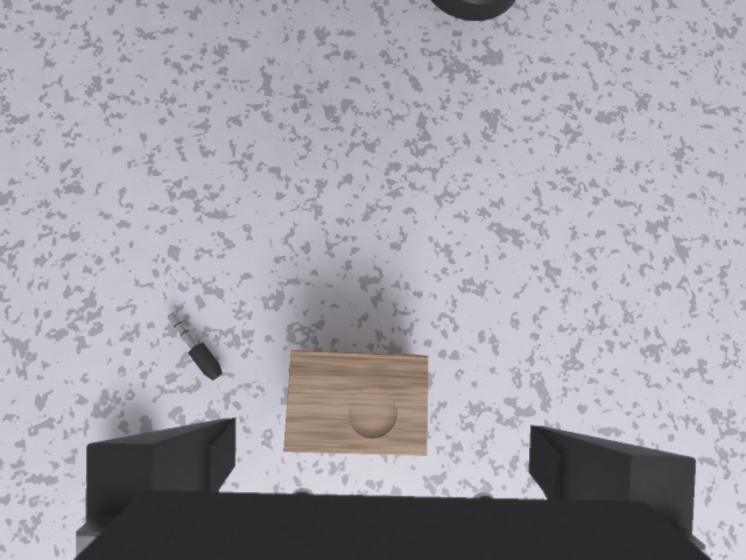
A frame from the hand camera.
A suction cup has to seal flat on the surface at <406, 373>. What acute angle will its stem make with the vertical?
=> 0 deg
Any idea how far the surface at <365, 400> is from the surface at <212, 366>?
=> 0.11 metres
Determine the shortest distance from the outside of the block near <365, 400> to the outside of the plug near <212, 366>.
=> 0.05 metres
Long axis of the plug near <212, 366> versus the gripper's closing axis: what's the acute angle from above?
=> 49 deg
